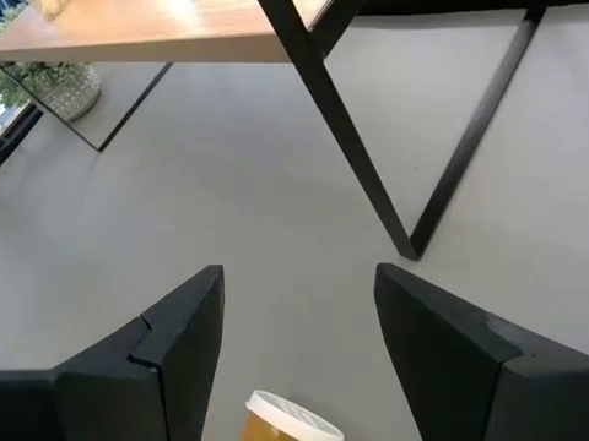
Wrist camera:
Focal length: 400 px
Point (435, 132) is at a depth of 0.268 meters.
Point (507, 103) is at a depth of 0.254 meters.
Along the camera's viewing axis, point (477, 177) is 0.237 meters out.
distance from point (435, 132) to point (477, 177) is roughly 0.046 meters
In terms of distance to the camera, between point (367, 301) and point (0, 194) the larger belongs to point (0, 194).
